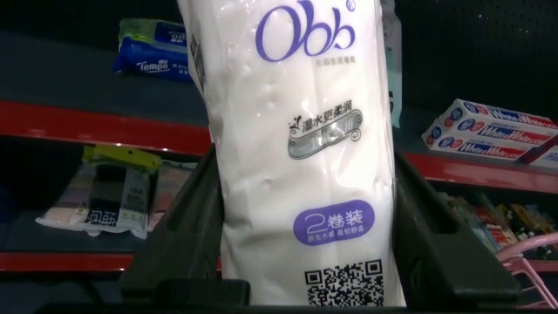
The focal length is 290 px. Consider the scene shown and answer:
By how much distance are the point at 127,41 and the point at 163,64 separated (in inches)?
2.08

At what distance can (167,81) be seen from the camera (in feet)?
1.393

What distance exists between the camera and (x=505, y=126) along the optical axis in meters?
0.470

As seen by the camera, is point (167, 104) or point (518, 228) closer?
point (167, 104)

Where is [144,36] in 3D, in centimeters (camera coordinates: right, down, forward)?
(-18.7, -17.1, 41.2)

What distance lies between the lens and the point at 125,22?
449mm

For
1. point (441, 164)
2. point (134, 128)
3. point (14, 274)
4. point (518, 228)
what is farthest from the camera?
point (518, 228)

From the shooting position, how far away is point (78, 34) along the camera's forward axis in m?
0.443

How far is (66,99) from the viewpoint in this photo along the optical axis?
0.358m

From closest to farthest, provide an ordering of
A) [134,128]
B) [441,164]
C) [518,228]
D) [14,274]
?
[134,128], [441,164], [14,274], [518,228]

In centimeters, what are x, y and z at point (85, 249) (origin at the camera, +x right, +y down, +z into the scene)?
(-41.7, 20.7, 63.3)

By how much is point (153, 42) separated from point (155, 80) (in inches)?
2.08

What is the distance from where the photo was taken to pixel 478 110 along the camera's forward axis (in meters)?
0.451

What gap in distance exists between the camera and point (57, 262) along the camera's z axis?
623 millimetres

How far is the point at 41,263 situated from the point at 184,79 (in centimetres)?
53.4

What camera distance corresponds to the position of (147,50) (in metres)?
0.397

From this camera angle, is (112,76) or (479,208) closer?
(112,76)

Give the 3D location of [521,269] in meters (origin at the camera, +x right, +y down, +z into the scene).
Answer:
(0.511, 0.236, 0.592)

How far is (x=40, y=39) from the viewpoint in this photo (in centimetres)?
41.6

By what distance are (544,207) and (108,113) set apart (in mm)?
1432

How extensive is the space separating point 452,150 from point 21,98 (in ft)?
2.057

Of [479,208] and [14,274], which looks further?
[479,208]

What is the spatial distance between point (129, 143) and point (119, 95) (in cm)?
6.9
